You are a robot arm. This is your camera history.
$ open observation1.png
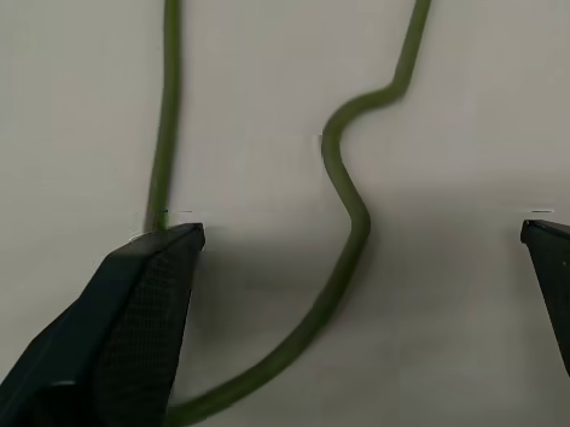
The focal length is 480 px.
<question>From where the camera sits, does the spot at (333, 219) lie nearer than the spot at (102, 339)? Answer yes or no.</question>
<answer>No.</answer>
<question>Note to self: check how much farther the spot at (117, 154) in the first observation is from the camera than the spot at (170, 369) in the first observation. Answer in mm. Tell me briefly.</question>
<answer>Close to 31 mm.</answer>
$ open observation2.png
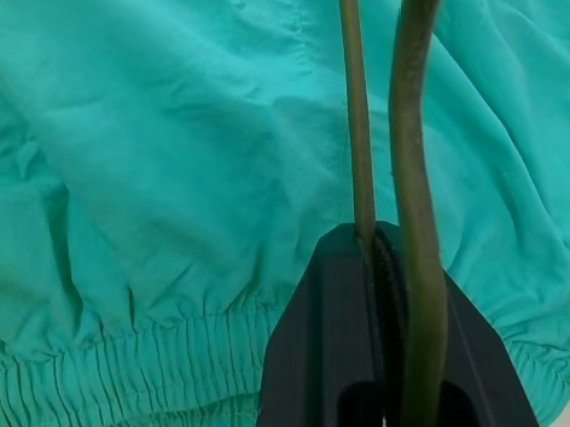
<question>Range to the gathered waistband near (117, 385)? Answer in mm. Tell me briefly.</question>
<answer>Somewhere near 117 mm.</answer>
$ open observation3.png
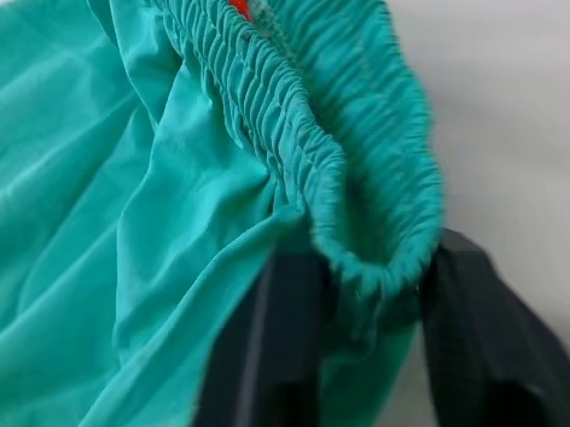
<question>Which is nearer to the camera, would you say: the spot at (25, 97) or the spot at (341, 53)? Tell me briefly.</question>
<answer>The spot at (341, 53) is nearer.</answer>
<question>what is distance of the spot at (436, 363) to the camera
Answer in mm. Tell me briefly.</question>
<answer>That's 73 mm.</answer>
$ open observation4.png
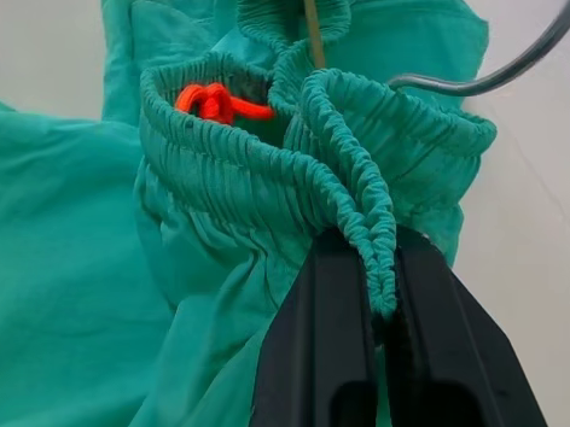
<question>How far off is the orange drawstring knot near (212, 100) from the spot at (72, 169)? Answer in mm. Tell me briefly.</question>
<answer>Just about 78 mm.</answer>
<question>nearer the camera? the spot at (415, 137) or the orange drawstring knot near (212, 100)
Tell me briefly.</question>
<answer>The spot at (415, 137) is nearer the lens.</answer>
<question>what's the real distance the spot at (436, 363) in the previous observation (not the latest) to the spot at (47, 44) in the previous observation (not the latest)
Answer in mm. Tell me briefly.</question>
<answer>Around 200 mm.</answer>
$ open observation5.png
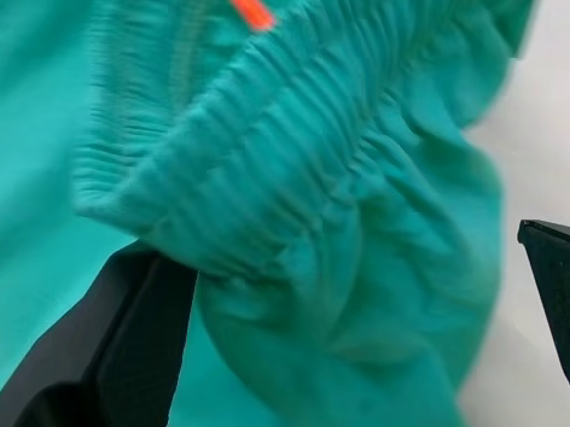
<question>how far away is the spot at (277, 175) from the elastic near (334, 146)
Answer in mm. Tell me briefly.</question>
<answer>roughly 13 mm</answer>
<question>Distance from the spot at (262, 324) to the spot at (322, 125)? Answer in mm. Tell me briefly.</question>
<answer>Approximately 38 mm.</answer>
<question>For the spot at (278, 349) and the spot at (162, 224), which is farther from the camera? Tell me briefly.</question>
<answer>The spot at (278, 349), I'd say.</answer>
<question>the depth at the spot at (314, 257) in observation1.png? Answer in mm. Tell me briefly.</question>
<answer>Looks like 107 mm.</answer>
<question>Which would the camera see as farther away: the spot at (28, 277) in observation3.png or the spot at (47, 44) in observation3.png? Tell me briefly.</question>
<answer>That would be the spot at (47, 44) in observation3.png.</answer>
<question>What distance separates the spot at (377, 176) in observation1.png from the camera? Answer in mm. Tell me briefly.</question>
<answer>Estimated at 112 mm.</answer>
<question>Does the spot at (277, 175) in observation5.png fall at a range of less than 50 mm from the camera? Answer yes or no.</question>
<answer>No.</answer>
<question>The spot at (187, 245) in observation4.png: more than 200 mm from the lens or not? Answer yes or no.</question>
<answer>No.</answer>
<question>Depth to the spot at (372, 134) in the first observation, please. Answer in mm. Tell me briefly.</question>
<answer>I'd say 115 mm.</answer>
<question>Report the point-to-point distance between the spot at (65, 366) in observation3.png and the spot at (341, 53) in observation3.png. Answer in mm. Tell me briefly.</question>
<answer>It comes to 111 mm.</answer>
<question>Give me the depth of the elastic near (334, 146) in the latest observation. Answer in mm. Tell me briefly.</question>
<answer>I'd estimate 80 mm.</answer>
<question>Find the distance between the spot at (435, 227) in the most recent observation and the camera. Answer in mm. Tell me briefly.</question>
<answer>112 mm.</answer>
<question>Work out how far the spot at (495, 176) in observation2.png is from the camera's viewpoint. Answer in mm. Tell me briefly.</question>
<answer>I'd say 133 mm.</answer>
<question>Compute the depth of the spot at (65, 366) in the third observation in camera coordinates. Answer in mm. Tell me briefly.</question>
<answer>Roughly 136 mm.</answer>
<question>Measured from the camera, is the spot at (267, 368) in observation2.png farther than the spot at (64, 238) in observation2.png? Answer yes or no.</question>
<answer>No.</answer>
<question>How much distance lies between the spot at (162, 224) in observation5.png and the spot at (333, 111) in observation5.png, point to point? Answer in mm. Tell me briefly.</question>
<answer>The distance is about 33 mm.</answer>
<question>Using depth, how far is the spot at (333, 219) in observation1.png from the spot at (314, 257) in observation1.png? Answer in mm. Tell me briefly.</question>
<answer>Close to 10 mm.</answer>
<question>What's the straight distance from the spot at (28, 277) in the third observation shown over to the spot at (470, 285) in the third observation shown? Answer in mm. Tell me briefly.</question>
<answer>I get 139 mm.</answer>
